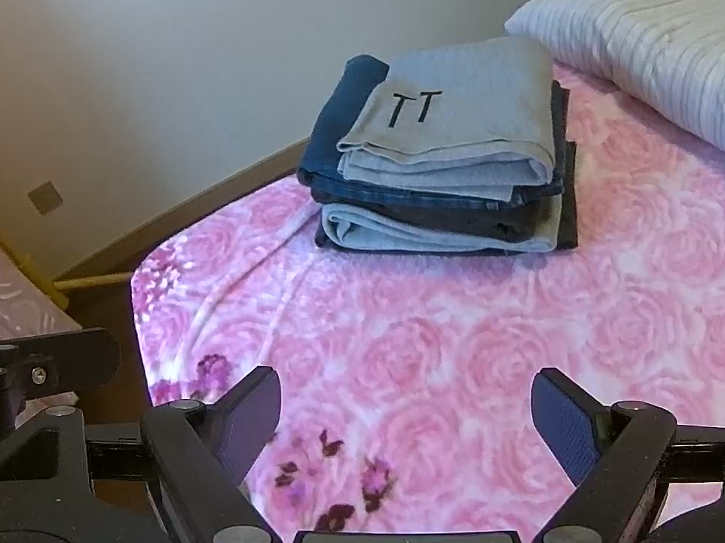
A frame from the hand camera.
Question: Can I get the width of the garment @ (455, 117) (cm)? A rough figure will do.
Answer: about 21cm

